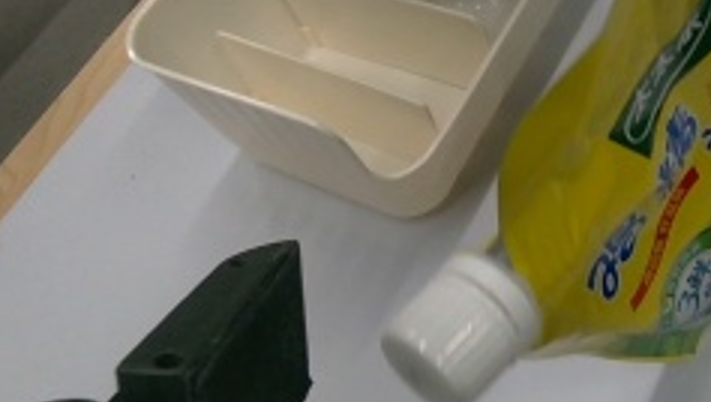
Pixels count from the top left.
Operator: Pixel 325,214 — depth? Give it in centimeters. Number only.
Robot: 34.0
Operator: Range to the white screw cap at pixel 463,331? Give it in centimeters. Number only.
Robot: 10.1
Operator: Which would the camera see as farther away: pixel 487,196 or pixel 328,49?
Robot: pixel 328,49
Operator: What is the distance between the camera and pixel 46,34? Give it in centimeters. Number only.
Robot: 161.1
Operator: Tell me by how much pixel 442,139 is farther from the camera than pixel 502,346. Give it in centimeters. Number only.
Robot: 17.4
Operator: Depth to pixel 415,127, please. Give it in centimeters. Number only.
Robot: 29.4
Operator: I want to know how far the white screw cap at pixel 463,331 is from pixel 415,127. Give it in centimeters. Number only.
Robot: 20.0
